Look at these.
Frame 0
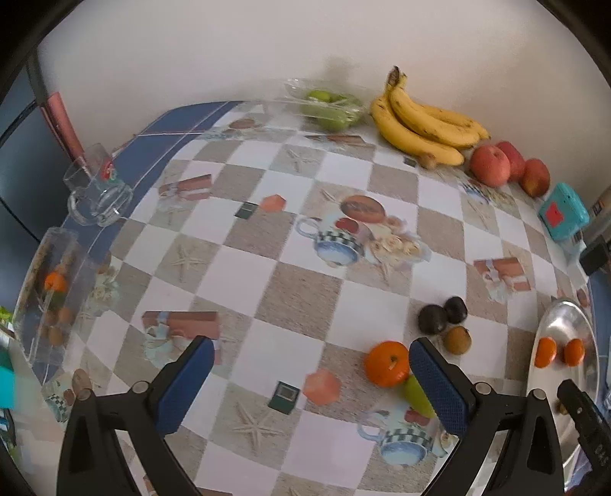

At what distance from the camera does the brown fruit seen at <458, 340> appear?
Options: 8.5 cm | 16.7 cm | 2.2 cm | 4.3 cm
16.7 cm

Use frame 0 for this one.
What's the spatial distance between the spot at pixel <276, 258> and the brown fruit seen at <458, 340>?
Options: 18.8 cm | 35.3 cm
18.8 cm

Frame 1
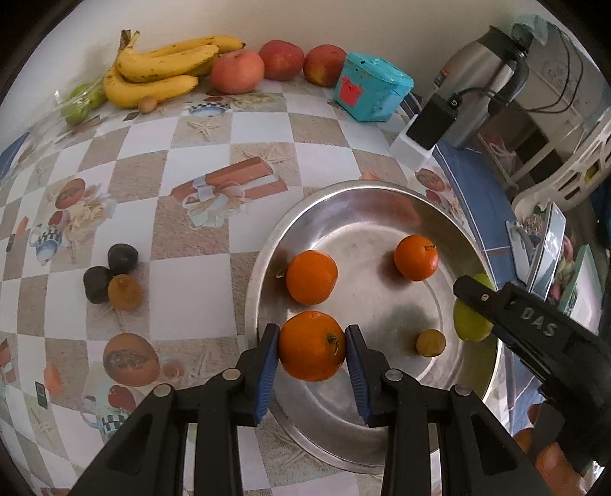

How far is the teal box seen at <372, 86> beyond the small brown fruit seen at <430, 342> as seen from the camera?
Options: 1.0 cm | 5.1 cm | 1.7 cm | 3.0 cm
5.1 cm

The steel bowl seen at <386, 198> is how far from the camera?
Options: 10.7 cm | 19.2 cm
19.2 cm

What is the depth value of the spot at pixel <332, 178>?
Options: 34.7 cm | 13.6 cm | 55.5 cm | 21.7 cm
21.7 cm

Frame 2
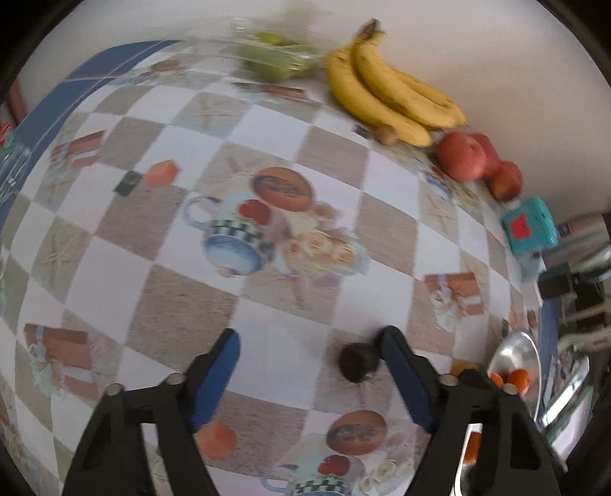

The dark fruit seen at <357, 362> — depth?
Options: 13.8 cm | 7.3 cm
13.8 cm

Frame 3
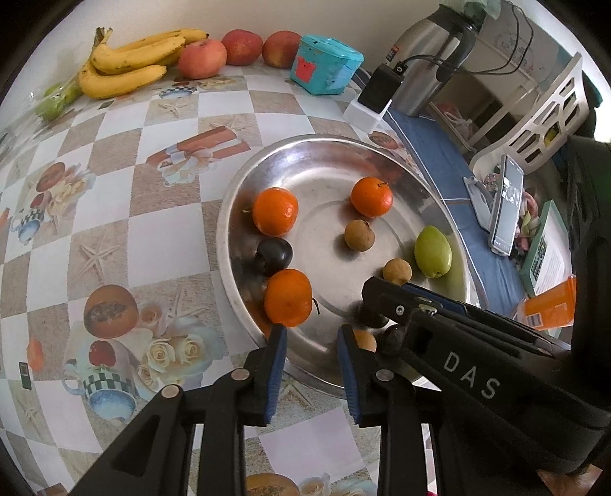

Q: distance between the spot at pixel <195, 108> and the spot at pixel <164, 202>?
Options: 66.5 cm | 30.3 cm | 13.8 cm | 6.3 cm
13.8 cm

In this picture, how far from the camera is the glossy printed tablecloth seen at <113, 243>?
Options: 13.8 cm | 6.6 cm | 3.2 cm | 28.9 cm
13.8 cm

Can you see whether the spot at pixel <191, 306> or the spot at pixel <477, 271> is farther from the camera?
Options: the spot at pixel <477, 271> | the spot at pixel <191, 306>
the spot at pixel <477, 271>

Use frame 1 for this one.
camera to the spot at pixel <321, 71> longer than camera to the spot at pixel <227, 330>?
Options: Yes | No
Yes

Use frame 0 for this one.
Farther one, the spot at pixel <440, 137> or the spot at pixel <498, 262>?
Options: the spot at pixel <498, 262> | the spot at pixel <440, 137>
the spot at pixel <440, 137>

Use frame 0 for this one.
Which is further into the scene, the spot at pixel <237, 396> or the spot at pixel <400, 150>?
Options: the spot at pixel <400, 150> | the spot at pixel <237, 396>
the spot at pixel <400, 150>

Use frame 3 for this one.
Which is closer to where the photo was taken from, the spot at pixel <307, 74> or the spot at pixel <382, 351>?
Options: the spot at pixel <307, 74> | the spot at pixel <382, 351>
the spot at pixel <382, 351>

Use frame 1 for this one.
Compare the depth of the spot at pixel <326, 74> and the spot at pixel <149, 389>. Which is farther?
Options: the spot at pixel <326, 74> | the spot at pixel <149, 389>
the spot at pixel <326, 74>

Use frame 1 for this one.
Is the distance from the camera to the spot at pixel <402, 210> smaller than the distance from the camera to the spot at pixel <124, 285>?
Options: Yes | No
No

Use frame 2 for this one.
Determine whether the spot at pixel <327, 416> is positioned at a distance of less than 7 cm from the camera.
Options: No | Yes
No

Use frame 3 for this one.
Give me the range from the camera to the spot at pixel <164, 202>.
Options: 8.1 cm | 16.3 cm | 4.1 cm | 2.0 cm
16.3 cm

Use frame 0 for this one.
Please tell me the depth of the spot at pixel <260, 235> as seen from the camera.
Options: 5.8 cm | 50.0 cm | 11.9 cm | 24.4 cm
24.4 cm

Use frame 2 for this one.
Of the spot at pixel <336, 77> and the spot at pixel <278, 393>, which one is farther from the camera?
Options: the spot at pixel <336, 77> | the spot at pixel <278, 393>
the spot at pixel <336, 77>

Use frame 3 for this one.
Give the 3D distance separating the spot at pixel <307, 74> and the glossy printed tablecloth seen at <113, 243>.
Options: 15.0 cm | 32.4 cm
32.4 cm

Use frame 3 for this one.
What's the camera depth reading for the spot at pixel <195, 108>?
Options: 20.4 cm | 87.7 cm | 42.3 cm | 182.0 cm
20.4 cm

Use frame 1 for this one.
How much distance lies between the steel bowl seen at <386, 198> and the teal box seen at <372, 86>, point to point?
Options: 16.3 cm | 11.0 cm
16.3 cm

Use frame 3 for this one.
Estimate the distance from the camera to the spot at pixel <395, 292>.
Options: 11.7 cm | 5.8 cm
11.7 cm

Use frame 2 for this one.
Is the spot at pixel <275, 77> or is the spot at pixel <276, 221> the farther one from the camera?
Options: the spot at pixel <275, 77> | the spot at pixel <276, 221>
the spot at pixel <275, 77>

